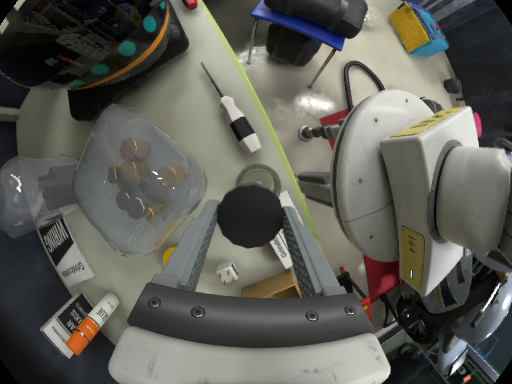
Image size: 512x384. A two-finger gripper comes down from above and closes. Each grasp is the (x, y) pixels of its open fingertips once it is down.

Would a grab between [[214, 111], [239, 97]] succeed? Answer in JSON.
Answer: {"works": true}

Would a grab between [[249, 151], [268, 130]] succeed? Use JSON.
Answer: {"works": false, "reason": "finger_hits_object"}

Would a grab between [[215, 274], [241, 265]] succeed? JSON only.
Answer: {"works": true}

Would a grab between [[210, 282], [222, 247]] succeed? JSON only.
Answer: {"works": false, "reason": "slips"}

